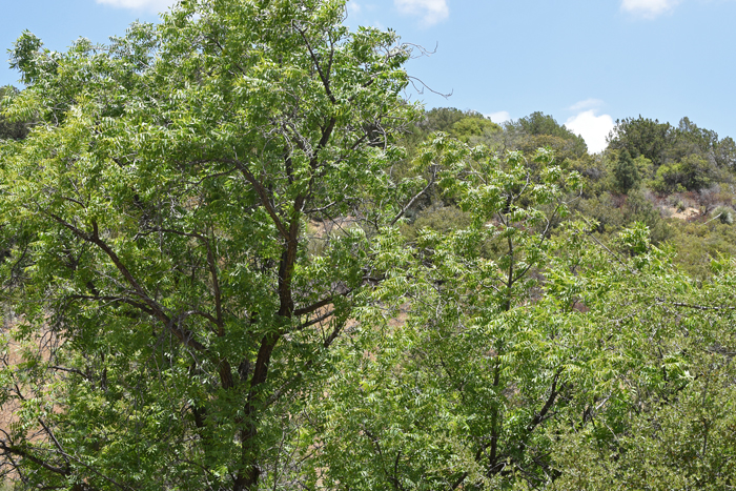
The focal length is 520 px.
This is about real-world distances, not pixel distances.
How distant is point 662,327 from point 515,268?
12.5 feet

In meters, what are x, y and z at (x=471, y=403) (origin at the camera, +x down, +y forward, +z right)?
(2.70, 8.89, 1.77)

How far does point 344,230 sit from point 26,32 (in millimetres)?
9200

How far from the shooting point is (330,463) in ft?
26.9

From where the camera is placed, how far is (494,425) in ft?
29.0

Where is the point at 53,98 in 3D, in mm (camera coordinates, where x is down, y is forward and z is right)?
(-3182, 11242, -6808)

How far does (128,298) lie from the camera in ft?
29.1

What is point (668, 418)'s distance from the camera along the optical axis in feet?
15.8

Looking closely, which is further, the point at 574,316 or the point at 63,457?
the point at 63,457

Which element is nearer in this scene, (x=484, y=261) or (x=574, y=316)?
(x=574, y=316)

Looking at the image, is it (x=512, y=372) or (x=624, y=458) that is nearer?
(x=624, y=458)

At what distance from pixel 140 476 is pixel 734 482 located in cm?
786

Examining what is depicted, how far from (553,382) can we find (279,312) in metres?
4.84

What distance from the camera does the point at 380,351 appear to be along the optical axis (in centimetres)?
895

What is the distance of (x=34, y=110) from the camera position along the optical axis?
35.0 feet

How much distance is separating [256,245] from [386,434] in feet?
11.8

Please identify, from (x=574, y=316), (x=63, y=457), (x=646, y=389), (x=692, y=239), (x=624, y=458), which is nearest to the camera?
(x=624, y=458)

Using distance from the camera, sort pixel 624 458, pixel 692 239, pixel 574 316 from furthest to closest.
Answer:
pixel 692 239, pixel 574 316, pixel 624 458

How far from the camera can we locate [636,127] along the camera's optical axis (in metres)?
53.5

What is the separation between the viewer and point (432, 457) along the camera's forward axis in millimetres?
8406

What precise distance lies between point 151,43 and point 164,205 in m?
6.07

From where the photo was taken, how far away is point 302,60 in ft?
27.3

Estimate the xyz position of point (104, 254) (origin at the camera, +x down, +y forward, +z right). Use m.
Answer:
(0.18, 9.71, -4.92)
